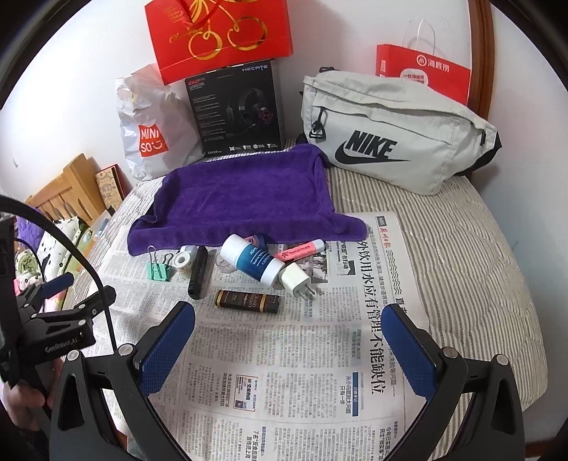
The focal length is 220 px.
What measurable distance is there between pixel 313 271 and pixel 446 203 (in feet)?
0.993

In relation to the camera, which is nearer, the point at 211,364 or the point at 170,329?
the point at 170,329

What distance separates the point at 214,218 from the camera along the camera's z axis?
36.0 centimetres

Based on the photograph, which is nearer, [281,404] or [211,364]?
[281,404]

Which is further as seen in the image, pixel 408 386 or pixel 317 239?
pixel 317 239

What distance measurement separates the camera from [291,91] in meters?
0.467

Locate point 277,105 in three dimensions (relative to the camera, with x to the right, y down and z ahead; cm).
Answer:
(-2.4, -31.3, 43.4)

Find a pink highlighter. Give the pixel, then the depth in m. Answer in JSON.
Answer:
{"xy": [300, 254], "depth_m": 0.286}

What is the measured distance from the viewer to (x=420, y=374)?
6.1cm

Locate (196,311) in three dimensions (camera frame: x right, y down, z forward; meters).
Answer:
(-0.117, 0.089, 0.250)

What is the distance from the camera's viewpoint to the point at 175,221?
36.9cm

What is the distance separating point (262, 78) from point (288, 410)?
1.834 feet

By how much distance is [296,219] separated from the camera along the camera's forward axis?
0.289 m

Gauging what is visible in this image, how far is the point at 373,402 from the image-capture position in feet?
0.536

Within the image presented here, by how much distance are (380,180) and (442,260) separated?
20.2cm

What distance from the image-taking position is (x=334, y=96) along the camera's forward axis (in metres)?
0.345

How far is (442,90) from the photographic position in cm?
31.1

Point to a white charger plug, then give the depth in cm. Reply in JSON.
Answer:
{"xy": [296, 279], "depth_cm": 24.5}

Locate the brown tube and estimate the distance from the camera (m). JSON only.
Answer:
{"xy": [247, 301], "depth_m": 0.247}

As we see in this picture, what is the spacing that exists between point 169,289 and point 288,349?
19.2 cm
